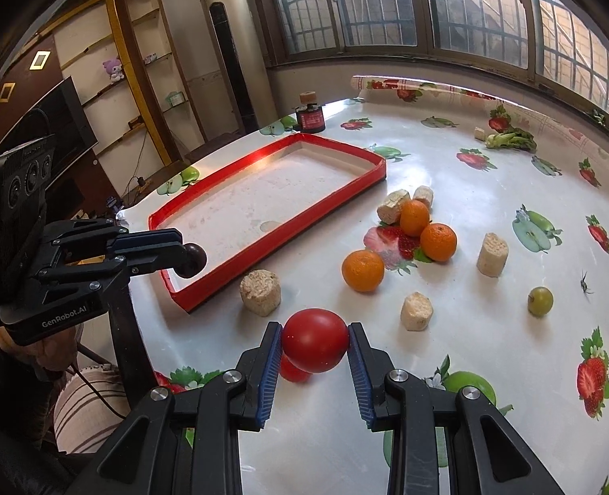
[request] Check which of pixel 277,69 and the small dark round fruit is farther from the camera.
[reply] Looks like pixel 277,69.
